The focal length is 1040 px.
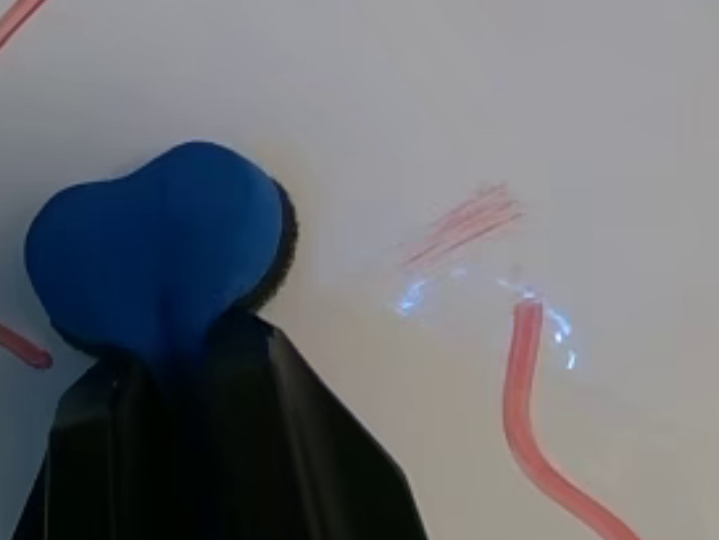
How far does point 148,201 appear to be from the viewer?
0.427ft

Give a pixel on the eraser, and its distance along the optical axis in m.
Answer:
(159, 238), 0.129 m

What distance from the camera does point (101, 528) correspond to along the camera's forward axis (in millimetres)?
91

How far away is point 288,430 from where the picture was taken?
0.318ft

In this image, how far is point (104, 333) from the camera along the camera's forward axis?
0.412 ft

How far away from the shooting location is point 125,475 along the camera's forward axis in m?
0.10

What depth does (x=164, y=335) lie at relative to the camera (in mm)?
125

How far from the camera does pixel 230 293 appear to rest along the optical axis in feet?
0.41
